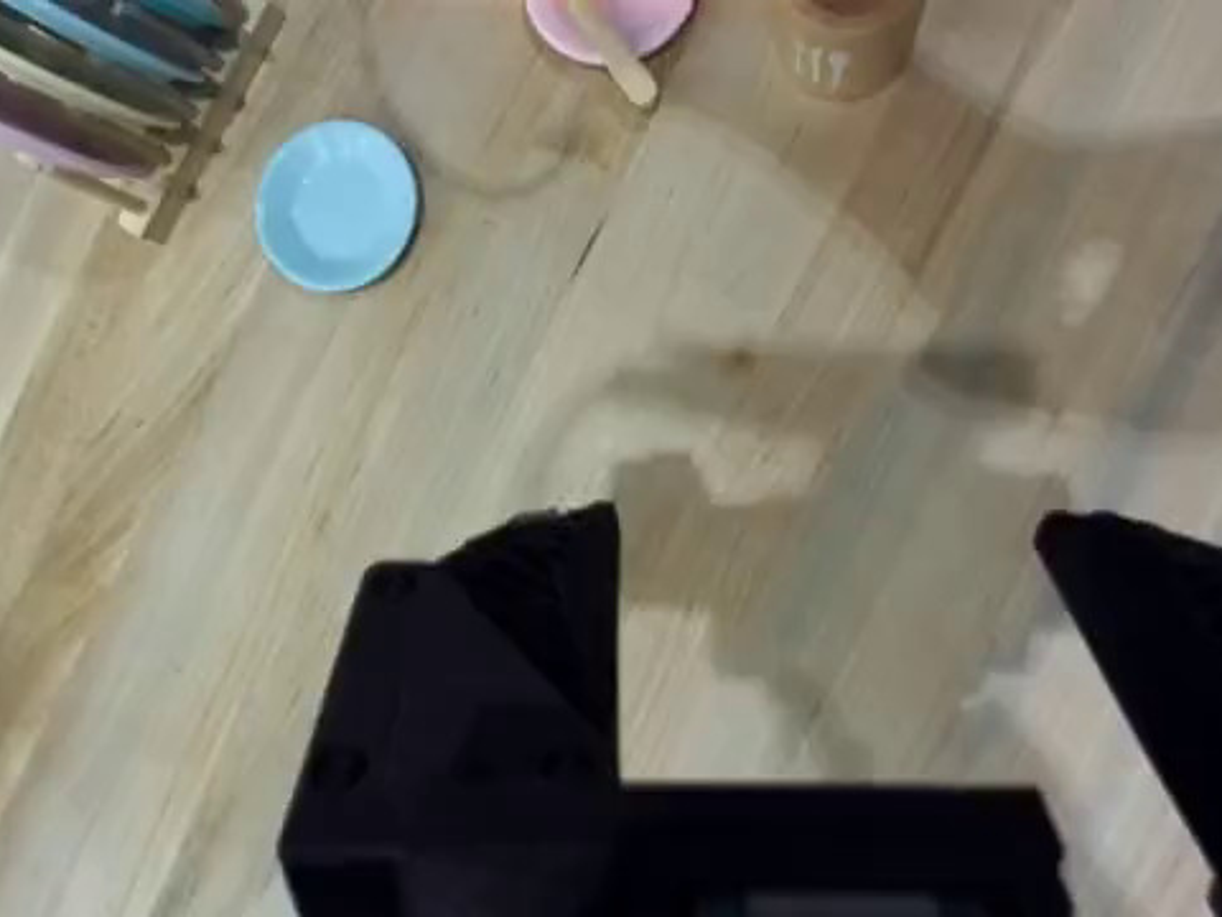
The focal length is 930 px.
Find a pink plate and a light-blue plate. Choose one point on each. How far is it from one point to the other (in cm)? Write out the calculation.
Pink plate: pixel (647, 36), depth: about 40.3 cm
Light-blue plate: pixel (337, 194), depth: about 43.1 cm
Difference across the image: about 15.6 cm
Depth difference = 43.1 - 40.3 = 2.8 cm
Total distance = sqrt(difference across the image^2 + depth difference^2) = sqrt(15.6^2 + 2.8^2) = 15.8 cm
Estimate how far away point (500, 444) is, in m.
0.420
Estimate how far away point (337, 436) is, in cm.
43.3
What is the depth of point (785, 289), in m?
0.401
